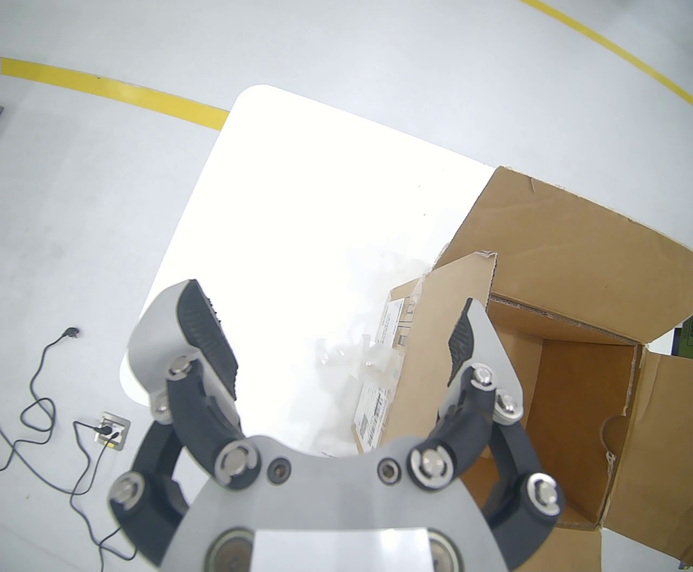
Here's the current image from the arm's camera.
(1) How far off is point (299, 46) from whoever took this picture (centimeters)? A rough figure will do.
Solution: approximately 54 cm
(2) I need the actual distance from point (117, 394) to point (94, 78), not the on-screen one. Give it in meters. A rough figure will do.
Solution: approximately 0.62 m
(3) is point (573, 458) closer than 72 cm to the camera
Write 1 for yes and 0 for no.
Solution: 1
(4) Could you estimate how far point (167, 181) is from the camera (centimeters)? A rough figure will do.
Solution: approximately 45 cm
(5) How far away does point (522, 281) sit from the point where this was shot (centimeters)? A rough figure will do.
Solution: approximately 27 cm
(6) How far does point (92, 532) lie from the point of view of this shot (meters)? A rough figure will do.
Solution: approximately 0.35 m
